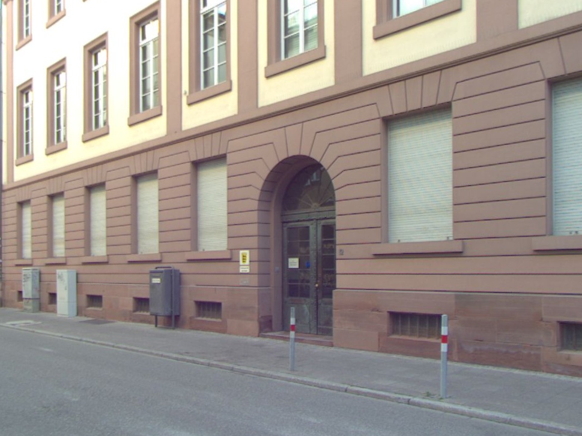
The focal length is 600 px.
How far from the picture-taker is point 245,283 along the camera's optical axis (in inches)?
523

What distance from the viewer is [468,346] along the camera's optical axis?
9.75 m

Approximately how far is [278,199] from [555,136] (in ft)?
18.8

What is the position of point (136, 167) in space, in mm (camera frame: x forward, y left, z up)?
(16316, 4299, 1380)

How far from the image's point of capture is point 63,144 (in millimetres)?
19312

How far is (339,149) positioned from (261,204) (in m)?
2.31

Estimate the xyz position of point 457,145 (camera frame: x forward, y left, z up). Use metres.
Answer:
(10.11, -2.57, 1.08)

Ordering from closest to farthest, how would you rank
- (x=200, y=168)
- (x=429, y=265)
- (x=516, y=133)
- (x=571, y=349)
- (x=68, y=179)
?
(x=571, y=349)
(x=516, y=133)
(x=429, y=265)
(x=200, y=168)
(x=68, y=179)

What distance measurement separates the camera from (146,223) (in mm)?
16371

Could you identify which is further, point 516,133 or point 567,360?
point 516,133

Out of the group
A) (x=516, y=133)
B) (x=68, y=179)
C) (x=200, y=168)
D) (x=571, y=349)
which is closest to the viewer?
(x=571, y=349)

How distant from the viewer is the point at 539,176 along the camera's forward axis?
30.8 feet

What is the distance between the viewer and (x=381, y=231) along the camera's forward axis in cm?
1106

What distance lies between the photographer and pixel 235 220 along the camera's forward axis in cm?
1360

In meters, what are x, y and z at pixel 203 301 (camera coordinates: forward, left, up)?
(14.36, 2.14, -1.96)

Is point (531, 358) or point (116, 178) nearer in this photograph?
point (531, 358)

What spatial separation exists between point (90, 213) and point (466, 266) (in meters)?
12.4

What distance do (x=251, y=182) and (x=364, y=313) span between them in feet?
13.0

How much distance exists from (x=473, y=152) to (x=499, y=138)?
0.41m

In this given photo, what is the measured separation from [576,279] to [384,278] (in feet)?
9.91

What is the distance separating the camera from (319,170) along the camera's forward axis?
15.0 m

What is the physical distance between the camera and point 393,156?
36.9ft

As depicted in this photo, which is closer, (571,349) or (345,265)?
(571,349)
